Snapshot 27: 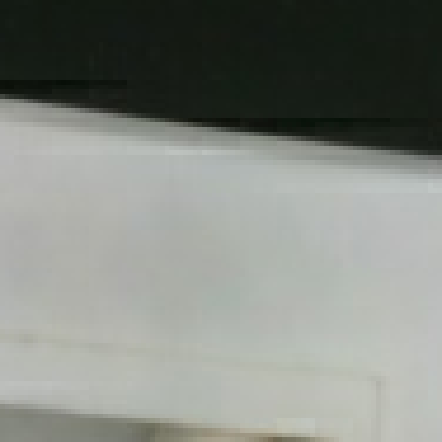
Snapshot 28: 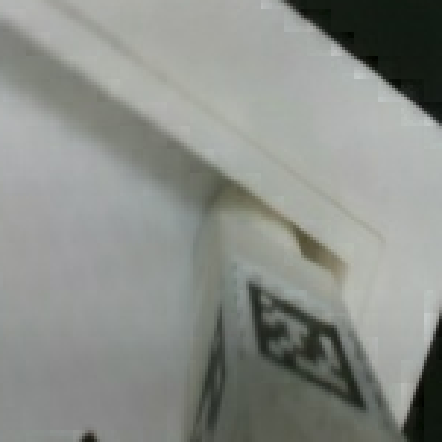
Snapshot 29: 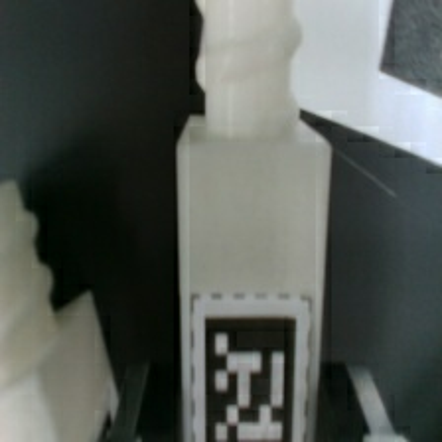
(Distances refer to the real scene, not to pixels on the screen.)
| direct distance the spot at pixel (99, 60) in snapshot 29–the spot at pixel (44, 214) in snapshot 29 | 3.3 cm |
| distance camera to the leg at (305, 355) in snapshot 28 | 8.1 cm |
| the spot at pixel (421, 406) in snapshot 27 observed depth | 12.8 cm |
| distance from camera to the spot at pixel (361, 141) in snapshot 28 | 11.3 cm |
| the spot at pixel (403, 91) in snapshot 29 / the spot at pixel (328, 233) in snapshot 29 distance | 3.2 cm |
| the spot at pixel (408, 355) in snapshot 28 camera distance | 12.3 cm |
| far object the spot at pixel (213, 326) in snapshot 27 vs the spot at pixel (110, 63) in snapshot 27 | the spot at pixel (110, 63) in snapshot 27 |
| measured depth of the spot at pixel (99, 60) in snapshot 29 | 9.2 cm |
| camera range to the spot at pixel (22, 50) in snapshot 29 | 9.1 cm |
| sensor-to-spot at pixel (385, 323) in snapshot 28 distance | 12.2 cm |
